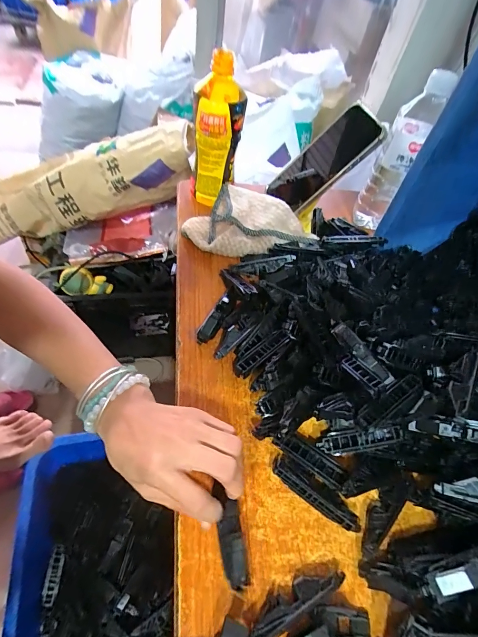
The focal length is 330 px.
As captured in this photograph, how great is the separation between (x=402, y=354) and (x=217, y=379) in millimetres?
186

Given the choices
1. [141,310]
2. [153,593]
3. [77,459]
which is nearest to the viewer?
[153,593]

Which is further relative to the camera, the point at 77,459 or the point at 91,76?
the point at 91,76

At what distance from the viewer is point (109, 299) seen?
2.436ft

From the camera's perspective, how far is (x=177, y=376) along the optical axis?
1.125ft

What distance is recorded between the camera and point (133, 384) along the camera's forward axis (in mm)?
299

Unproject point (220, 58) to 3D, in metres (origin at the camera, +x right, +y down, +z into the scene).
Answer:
(-0.022, -0.308, 0.381)

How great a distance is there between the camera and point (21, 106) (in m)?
1.93

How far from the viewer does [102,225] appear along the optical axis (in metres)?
0.89

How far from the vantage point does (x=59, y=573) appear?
53.7 centimetres

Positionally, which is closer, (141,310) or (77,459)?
(77,459)

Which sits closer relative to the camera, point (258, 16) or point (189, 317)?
point (189, 317)

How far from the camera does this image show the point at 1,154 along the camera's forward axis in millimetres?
1654

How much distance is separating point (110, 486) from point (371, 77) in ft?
5.60

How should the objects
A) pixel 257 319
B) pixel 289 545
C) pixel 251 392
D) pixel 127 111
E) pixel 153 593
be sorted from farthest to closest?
pixel 127 111 → pixel 153 593 → pixel 257 319 → pixel 251 392 → pixel 289 545

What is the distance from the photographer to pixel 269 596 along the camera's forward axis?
0.25 metres

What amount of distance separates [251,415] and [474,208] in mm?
486

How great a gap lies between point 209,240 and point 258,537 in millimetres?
334

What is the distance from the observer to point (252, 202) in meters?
0.47

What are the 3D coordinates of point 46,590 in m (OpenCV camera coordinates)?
(-0.295, 0.416, 0.521)

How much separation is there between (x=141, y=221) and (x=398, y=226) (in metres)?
0.69

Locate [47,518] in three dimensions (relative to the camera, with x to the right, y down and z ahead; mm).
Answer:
(-325, 339, 573)

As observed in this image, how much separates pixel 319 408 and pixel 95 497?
0.52 m
